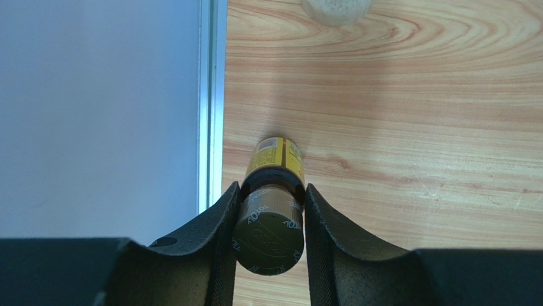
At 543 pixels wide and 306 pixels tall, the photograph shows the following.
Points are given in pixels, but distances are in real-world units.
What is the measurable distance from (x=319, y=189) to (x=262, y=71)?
0.118m

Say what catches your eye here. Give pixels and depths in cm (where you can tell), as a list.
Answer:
- wall (210, 96): 28.9 cm
- small amber bottle (275, 159)

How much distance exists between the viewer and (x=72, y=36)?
147mm

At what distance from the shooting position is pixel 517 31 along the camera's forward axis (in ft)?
0.669

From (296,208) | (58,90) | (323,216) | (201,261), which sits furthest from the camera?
(58,90)

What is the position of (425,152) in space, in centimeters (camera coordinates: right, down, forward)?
(12.7, -0.3, 23.2)

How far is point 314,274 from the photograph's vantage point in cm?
10.6

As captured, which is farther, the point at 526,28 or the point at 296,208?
the point at 526,28

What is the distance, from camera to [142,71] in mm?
206

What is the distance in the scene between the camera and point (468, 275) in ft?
0.105

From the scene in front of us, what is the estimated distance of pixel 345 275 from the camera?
6.1cm

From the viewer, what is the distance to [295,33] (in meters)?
0.230

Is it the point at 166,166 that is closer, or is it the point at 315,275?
the point at 315,275

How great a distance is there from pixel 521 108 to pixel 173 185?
1.004 feet

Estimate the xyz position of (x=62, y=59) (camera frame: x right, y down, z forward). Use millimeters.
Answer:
(-114, -51, 145)

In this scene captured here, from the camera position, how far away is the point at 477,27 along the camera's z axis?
20.8cm

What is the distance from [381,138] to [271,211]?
0.532 feet

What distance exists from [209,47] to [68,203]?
179 millimetres
